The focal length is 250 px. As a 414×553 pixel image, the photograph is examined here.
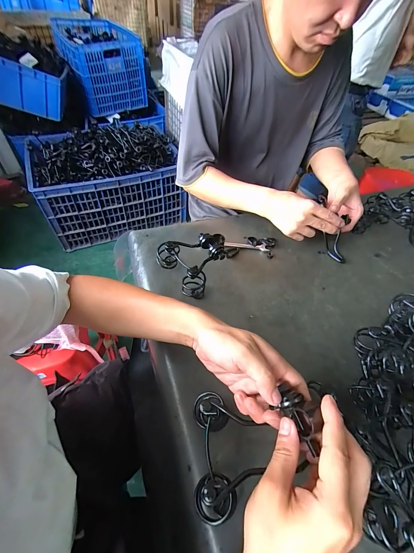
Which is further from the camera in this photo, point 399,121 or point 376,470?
point 399,121

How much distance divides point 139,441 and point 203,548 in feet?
0.56

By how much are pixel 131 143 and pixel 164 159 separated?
218 millimetres

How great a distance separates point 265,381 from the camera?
251mm

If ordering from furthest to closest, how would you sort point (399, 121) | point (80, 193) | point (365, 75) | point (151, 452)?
point (399, 121) → point (80, 193) → point (365, 75) → point (151, 452)

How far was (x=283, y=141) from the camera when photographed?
2.298 ft

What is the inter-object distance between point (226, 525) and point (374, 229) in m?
0.71

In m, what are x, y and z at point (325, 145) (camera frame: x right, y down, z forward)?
(0.343, -0.375, 0.742)

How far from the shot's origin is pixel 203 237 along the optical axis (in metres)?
0.50

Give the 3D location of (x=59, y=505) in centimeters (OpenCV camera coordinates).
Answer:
(-20.9, 32.6, 35.0)

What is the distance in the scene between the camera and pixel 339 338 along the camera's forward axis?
1.498ft

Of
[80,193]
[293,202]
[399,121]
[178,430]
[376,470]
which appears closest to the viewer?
[376,470]

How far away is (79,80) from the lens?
1.71 meters

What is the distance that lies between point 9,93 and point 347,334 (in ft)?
6.57

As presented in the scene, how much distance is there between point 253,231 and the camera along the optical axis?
61.9 cm

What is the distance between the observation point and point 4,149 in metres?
1.64

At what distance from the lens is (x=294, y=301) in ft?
1.65

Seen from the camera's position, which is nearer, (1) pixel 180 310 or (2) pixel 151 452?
(1) pixel 180 310

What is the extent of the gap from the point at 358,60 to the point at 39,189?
1.43 meters

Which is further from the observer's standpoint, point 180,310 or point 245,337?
point 180,310

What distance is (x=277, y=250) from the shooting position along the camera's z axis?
1.928ft

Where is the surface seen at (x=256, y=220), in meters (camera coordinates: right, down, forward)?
(0.124, -0.137, 0.632)

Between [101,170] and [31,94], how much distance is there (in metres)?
0.67
